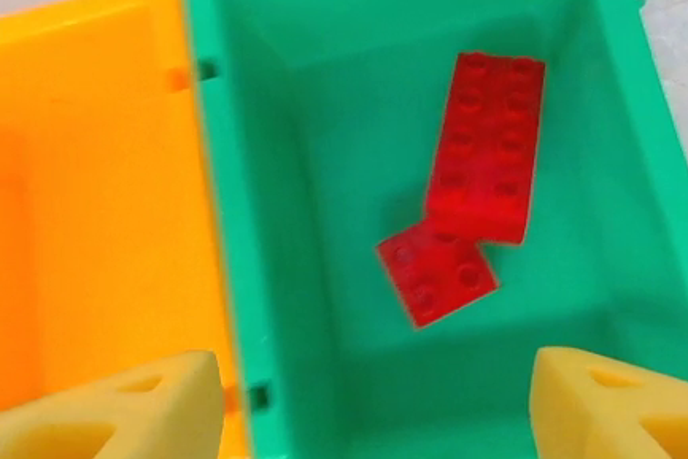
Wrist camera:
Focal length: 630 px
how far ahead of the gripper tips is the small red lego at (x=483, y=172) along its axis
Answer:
10.6 cm
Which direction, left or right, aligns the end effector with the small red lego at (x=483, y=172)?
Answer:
Right
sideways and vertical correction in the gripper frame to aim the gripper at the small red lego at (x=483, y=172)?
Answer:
Right 3.6 cm, down 2.2 cm
